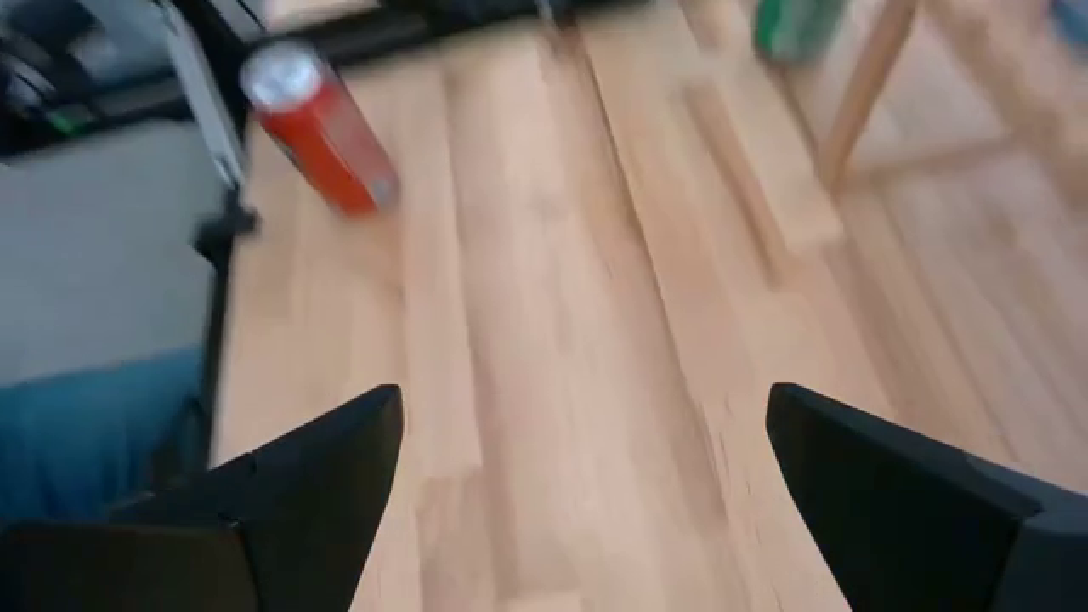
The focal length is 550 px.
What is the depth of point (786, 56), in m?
0.458
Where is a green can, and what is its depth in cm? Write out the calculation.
Location: (794, 31)
Edges: (753, 31), (835, 31)
Span in pixels = 835 − 753 = 82 px
True span ≈ 6.3 cm
Distance = focal length × true span / span in pixels = 550 × 6.3 / 82 = 42.3 cm
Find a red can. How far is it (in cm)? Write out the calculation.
Location: (308, 111)
Edges: (288, 152), (356, 107)
Span in pixels = √((356 − 288)² + (152 − 107)²) = 82 px
True span ≈ 5.8 cm
Distance = focal length × true span / span in pixels = 550 × 5.8 / 82 = 38.9 cm
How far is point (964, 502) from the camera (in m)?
0.063
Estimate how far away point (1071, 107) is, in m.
0.206
